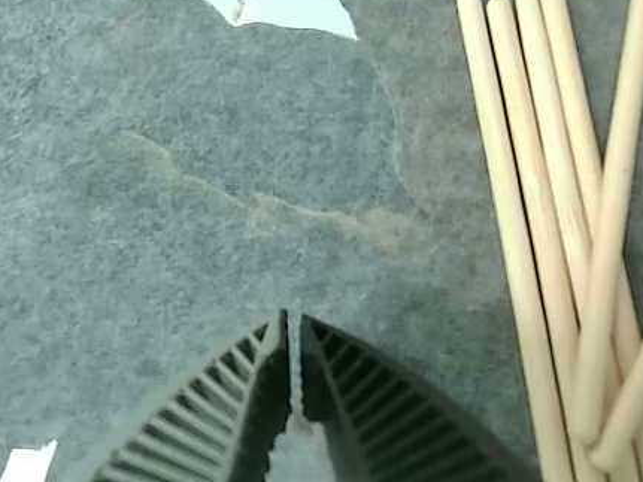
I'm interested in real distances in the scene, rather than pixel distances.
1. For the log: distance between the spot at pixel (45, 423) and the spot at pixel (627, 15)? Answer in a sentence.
The estimated distance from the spot at pixel (627, 15) to the spot at pixel (45, 423) is 0.168 m.
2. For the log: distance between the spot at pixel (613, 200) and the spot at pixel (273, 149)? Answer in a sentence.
The estimated distance from the spot at pixel (273, 149) to the spot at pixel (613, 200) is 0.079 m.
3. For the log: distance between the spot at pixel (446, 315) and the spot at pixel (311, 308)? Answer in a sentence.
The estimated distance from the spot at pixel (311, 308) to the spot at pixel (446, 315) is 0.031 m.
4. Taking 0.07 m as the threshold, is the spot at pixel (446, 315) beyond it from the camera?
yes
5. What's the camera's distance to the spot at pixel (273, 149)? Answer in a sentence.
The range from the camera to the spot at pixel (273, 149) is 0.167 m.
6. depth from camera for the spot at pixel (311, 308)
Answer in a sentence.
The z-distance from the camera to the spot at pixel (311, 308) is 0.157 m.
